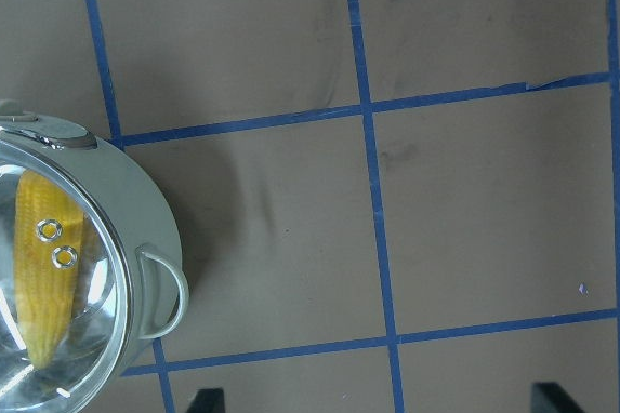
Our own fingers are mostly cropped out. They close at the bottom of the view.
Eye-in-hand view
Prompt: How far is the corn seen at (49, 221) from the tool's pointing line, up or down, in the wrist camera image? Give it in centimeters.
Response: Moving 2.8 centimetres up aligns it.

Prompt: In 3D, how far are the fingertips from the pot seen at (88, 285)? Give it in centimeters.
Response: It's 36.3 centimetres.

Prompt: Relative to my gripper, is the corn on the left or the right?
Response: Left, I think.

Prompt: How far should the end effector advance along its axis to be level with the corn? Give it in centimeters.
Response: Something like 24.6 centimetres.

Prompt: How far does the arm still need to advance before the fingertips are even with the lid? Give it in centimeters.
Response: 25.7 centimetres ahead.

